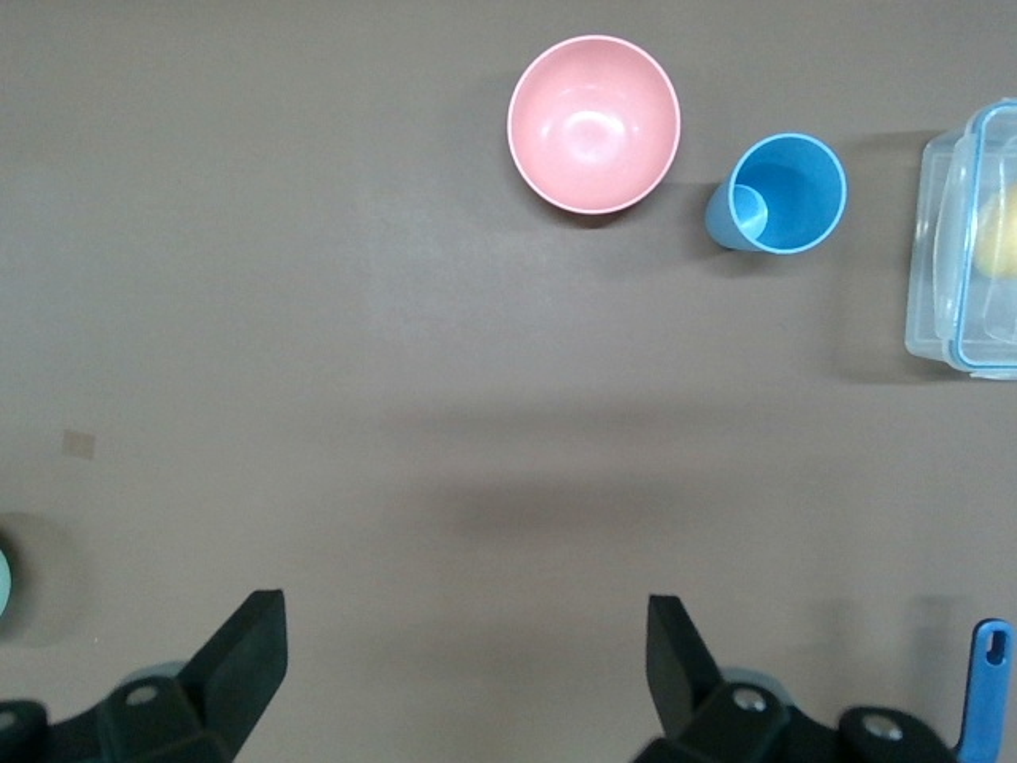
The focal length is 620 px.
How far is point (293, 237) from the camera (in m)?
0.541
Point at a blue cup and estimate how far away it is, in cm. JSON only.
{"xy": [782, 199], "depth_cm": 50.1}
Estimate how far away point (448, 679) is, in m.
0.587
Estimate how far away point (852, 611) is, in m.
0.573
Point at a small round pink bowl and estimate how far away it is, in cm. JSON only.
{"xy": [595, 115], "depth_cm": 51.1}
